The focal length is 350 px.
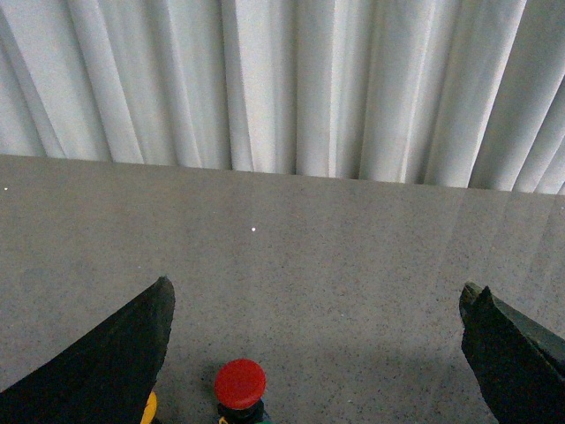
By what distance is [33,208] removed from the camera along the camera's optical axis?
619 millimetres

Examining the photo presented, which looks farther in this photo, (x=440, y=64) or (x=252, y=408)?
(x=440, y=64)

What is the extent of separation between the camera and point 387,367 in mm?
346

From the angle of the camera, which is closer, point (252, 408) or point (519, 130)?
point (252, 408)

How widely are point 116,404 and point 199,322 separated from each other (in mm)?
339

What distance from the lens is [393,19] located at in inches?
21.51

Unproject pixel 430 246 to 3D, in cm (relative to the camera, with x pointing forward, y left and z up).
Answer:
(52.4, -22.1, -4.3)

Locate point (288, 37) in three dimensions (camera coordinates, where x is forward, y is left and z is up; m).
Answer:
(0.602, -0.010, 0.308)

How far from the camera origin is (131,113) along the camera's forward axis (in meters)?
0.70

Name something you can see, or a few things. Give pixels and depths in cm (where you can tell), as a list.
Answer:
- yellow button (151, 409)
- red push button (239, 384): 25.4 cm

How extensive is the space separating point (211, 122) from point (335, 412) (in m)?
0.57

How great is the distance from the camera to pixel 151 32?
0.62m

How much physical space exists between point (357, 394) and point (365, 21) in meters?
0.55

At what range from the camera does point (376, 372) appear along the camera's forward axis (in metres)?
0.34

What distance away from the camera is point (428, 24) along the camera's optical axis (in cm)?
53.8

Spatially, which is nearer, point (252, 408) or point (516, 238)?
point (252, 408)

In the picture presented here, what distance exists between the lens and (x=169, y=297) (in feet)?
0.31

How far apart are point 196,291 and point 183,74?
405 millimetres
